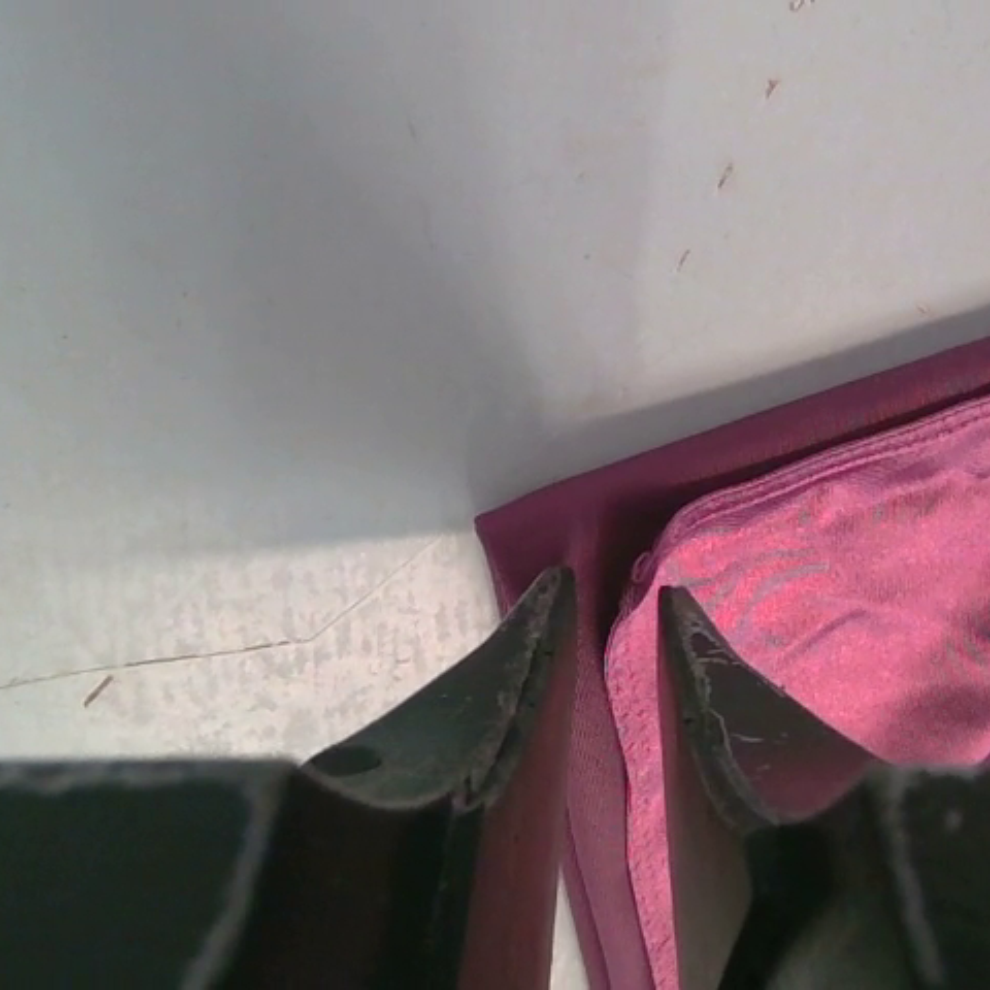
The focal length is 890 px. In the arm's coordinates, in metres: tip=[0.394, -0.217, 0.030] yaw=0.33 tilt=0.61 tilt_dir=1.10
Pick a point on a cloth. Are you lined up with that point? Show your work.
Cloth: pixel (960, 537)
Where the gripper would land if lowered vertically: (578, 567)
Offset right in the picture ≈ 0.096 m
Offset up in the picture ≈ -0.018 m (measured parallel to the ground, though from here the point appears above the landing spot)
Picture right, in the arm's axes = (cos(yaw), sin(yaw)) = (cos(0.33), sin(0.33)) = (0.946, 0.324)
Picture up, in the arm's axes = (-sin(yaw), cos(yaw)) = (-0.324, 0.946)
Move = offset right * picture right + offset up * picture up = 0.096 * (0.946, 0.324) + (-0.018) * (-0.324, 0.946) = (0.097, 0.014) m
Goal = tip + move = (0.394, -0.217) + (0.097, 0.014) = (0.491, -0.203) m
Distance to move = sqrt(0.097^2 + 0.014^2) = 0.098 m
Lined up (within 0.02 m)? 0.098 >= 0.02, so no
